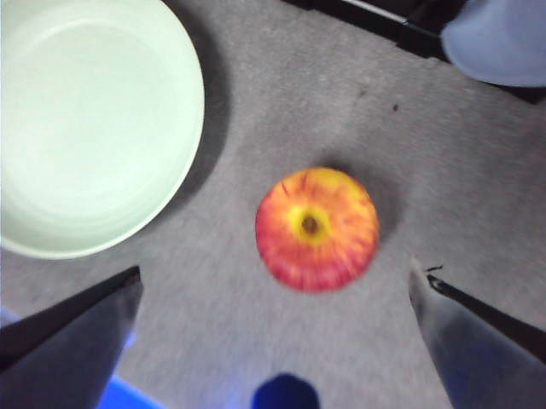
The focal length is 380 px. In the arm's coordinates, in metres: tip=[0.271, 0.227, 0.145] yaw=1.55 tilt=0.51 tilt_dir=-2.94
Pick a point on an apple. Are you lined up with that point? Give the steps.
Apple: pixel (317, 227)
Where the gripper would land: (294, 268)
Gap right in the image ≈ 0.013 m
Gap up in the image ≈ 0.022 m
Image right, in the arm's axes = (cos(yaw), sin(yaw)) = (cos(1.55), sin(1.55)) = (0.021, 1.000)
Image up, in the arm's axes = (-sin(yaw), cos(yaw)) = (-1.000, 0.021)
Move = gap right × image right + gap up × image up = 0.013 × (0.021, 1.000) + 0.022 × (-1.000, 0.021) = (-0.022, 0.013) m
Target = tip + move = (0.271, 0.227) + (-0.022, 0.013) = (0.249, 0.240) m
Distance to move = √((-0.022)² + 0.013²) = 0.026 m
Lined up (within 0.02 m)? 0.026 ≥ 0.02, so no
